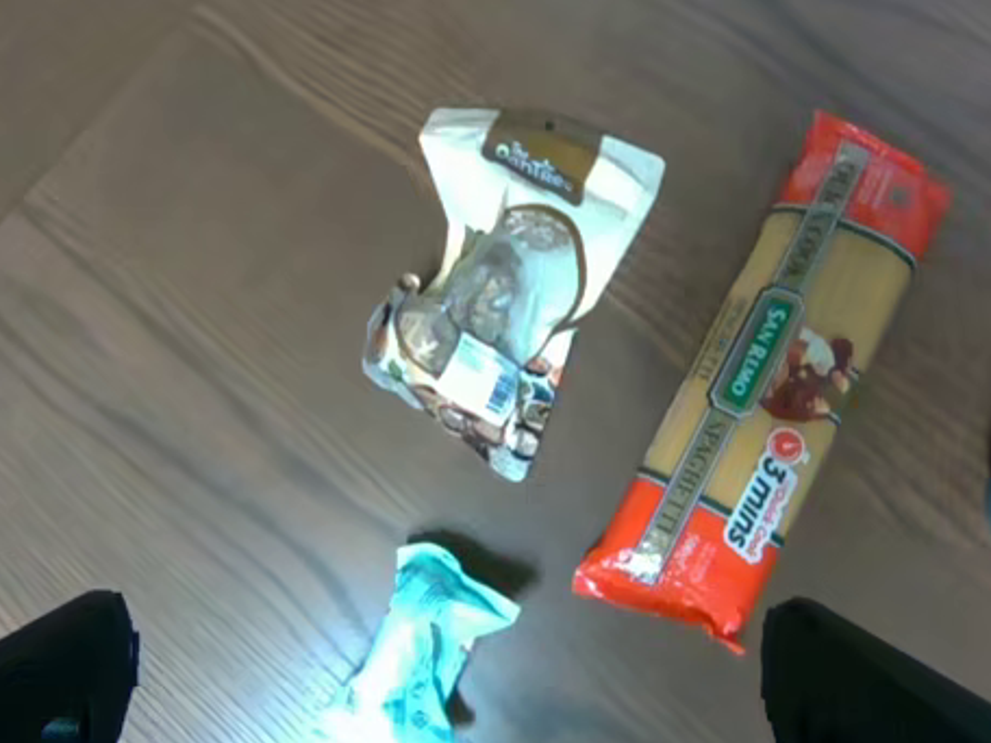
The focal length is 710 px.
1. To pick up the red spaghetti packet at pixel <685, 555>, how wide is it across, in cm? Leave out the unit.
8.4
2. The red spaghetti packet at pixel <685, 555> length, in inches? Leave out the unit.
12.0
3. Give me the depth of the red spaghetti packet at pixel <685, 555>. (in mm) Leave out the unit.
381
